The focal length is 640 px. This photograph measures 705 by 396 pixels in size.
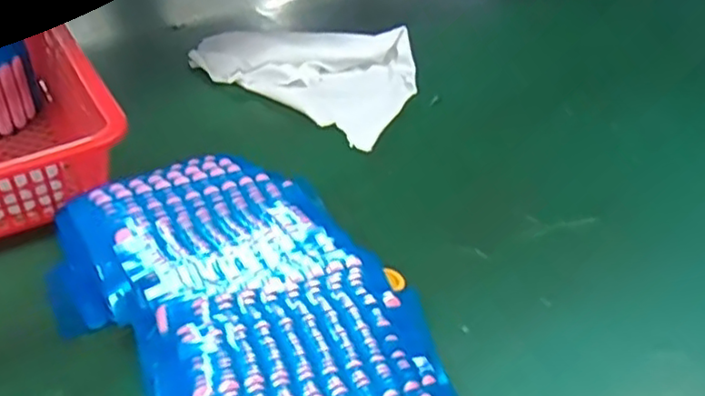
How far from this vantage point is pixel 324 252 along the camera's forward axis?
14.33 inches

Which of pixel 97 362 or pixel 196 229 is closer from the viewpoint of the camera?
pixel 97 362

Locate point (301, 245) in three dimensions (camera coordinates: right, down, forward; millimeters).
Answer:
(-29, 27, 365)

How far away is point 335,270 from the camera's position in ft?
1.157

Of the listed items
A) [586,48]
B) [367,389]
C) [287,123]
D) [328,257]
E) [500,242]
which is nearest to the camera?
[367,389]

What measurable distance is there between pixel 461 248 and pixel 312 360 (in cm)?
13.8

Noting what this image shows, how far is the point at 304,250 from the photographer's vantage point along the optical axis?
0.362m

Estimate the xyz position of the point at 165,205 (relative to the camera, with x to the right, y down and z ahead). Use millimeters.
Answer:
(-111, 5, 380)

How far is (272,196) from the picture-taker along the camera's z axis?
1.313 feet

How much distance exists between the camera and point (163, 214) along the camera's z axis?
0.376m

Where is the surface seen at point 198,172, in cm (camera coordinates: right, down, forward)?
(-9.8, -1.7, 40.9)

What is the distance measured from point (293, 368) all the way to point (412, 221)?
0.154 meters

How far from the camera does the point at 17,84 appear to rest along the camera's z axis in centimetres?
45.6

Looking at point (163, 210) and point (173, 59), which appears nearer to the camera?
point (163, 210)

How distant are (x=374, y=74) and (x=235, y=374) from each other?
1.106 ft

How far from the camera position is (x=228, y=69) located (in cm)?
54.6

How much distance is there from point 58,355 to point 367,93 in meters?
0.313

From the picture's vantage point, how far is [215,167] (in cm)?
41.5

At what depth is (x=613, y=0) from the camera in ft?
5.021

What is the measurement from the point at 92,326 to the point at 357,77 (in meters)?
0.310

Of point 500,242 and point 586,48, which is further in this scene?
point 586,48

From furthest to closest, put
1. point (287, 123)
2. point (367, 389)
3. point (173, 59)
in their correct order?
1. point (173, 59)
2. point (287, 123)
3. point (367, 389)

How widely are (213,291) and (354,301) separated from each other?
0.074 metres
